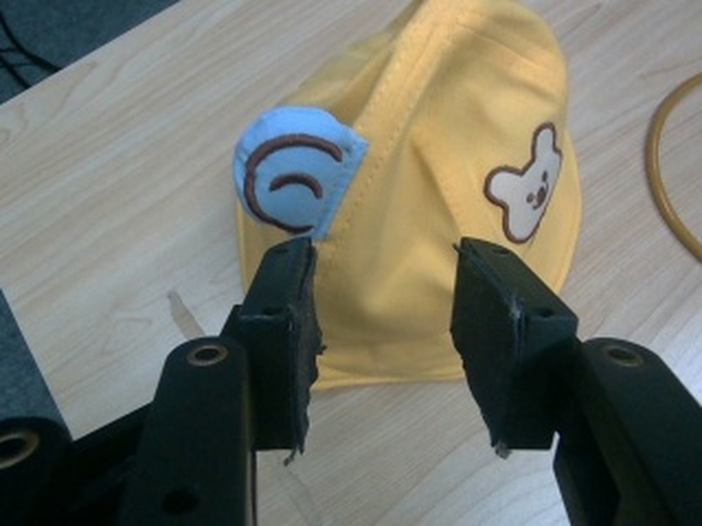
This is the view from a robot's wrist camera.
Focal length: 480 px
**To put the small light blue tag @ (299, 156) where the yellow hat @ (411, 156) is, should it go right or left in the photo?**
right

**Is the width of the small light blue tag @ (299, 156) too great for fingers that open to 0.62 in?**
yes

